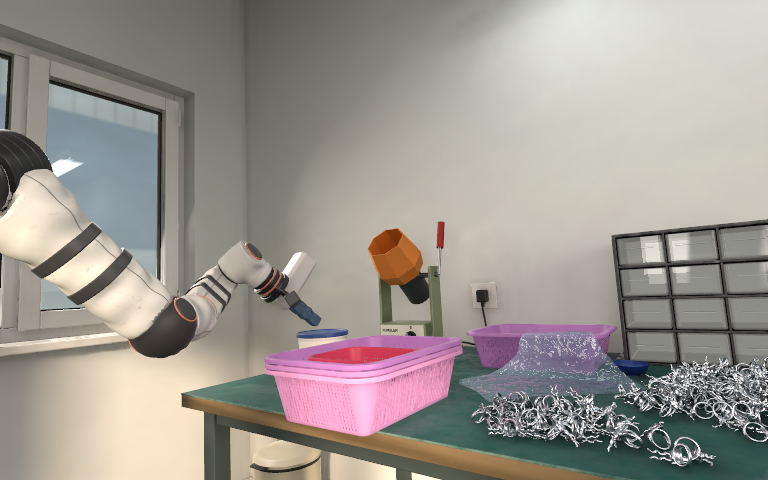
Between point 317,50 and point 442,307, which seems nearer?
point 442,307

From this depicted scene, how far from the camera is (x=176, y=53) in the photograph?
195.3 centimetres

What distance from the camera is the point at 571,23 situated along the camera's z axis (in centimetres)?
129.1

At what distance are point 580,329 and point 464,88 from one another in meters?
0.88

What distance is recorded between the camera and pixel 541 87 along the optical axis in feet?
4.37

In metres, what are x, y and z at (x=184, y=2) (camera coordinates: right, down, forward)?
(-0.935, -1.113, 2.013)

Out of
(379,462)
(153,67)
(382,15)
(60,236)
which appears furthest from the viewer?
(153,67)

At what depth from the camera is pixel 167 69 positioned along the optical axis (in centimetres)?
191.0

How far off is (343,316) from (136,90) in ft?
4.33

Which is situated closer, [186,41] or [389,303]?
[389,303]

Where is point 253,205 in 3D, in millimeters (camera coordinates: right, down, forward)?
(-651, -172, 2143)

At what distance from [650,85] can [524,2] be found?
19.32 inches

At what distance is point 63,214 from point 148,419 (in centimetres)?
151.7

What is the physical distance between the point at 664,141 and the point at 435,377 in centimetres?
91.3

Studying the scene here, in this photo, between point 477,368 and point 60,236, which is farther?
point 477,368

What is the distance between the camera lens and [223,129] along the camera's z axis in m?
2.11

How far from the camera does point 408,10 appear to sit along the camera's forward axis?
1.65 m

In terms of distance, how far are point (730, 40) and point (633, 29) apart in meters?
0.23

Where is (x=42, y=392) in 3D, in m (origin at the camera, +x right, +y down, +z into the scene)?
(-1.140, 0.509, 1.435)

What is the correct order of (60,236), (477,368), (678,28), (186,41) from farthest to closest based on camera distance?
(186,41), (678,28), (477,368), (60,236)

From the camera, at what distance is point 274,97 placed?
209.7 cm

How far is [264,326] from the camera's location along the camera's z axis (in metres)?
2.04

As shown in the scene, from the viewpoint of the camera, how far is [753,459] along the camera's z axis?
0.46 metres
